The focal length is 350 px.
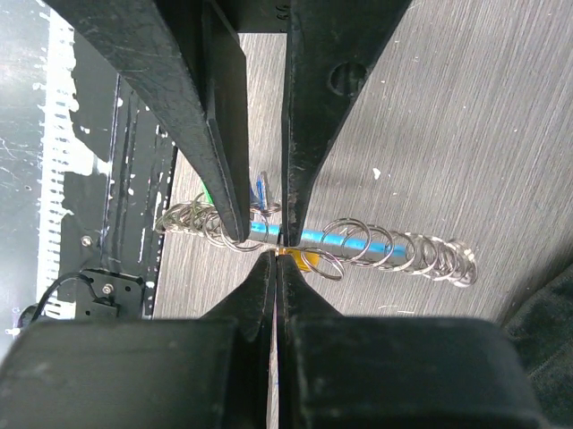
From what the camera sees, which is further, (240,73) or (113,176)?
(113,176)

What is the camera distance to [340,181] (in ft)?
1.118

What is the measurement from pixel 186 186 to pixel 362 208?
17.5cm

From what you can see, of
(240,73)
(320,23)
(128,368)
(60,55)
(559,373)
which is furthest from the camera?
(60,55)

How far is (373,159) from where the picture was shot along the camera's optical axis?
33.4 cm

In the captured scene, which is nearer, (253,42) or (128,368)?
(128,368)

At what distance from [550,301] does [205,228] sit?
322 millimetres

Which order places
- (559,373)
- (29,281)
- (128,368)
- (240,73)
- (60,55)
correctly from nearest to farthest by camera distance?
(128,368)
(240,73)
(559,373)
(60,55)
(29,281)

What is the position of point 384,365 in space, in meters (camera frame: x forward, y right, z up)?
(0.032, 0.009, -0.013)

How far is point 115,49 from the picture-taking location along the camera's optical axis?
70 mm

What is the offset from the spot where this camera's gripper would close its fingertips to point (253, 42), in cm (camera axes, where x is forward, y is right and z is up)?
(16.2, -2.3, 17.5)

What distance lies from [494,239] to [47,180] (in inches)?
17.86

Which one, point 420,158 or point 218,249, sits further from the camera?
point 218,249

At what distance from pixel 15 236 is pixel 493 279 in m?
0.503

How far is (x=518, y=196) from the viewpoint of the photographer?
337 mm

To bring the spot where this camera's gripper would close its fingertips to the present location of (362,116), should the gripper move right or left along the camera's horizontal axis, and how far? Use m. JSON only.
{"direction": "right", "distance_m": 0.076}

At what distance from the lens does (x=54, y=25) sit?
0.313 metres

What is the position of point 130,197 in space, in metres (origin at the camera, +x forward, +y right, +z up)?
(0.353, -0.153, 0.021)

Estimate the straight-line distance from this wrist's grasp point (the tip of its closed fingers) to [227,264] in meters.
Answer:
0.228

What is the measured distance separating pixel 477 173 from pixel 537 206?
69 mm

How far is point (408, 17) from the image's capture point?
301 millimetres

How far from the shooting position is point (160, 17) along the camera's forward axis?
0.061 metres

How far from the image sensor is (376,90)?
12.51 inches

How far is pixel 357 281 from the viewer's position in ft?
1.205

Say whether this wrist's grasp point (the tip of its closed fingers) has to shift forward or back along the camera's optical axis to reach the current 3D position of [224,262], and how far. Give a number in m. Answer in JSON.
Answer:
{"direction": "forward", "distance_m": 0.219}

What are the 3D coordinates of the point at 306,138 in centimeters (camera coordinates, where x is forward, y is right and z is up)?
(9.2, 0.7, 2.1)

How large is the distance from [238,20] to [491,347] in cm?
11.3
